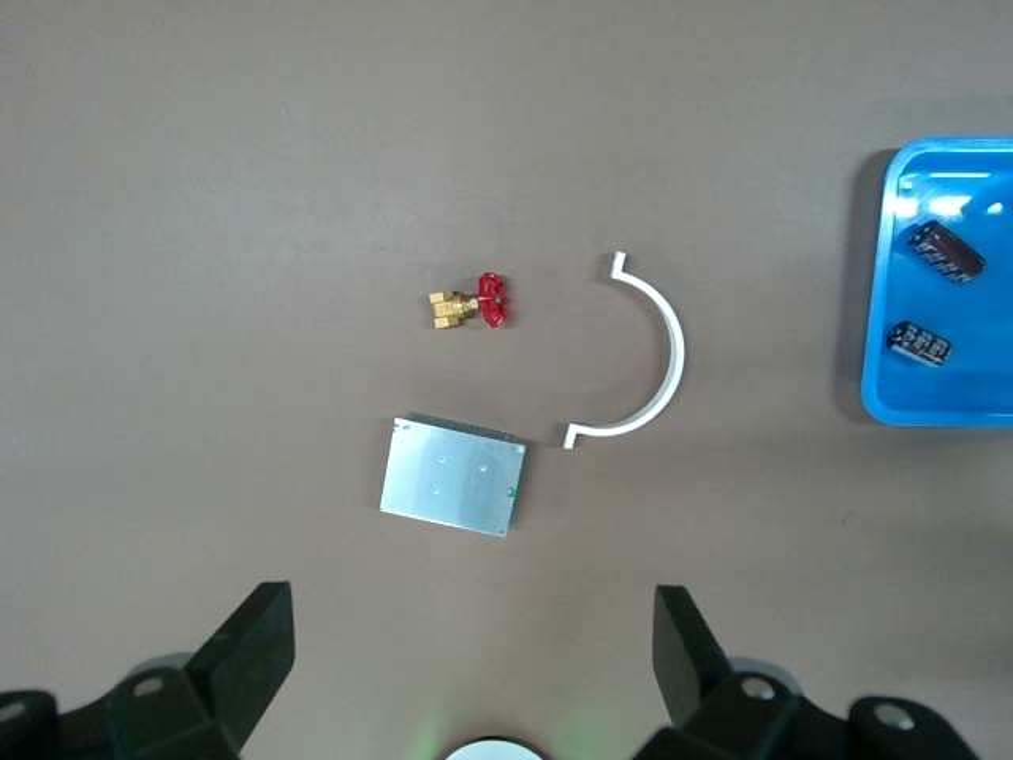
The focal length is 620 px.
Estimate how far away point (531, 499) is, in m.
0.645
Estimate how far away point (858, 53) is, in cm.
55.9
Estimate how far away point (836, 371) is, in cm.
61.0
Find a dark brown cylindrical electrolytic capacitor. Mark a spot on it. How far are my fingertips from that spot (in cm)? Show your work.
Where the fingertips would meet: at (473, 618), depth ≈ 16.4 cm
Dark brown cylindrical electrolytic capacitor: at (955, 260), depth ≈ 56.1 cm
Ahead = object depth - fingertip depth = 56.1 - 16.4 = 39.7 cm
Right of the fingertips ≈ 42.0 cm
Down from the fingertips ≈ -17.9 cm
Straight-line distance = sqrt(ahead^2 + right^2 + down^2) = sqrt(39.7^2 + 42.0^2 + (-17.9)^2) = 60.5 cm
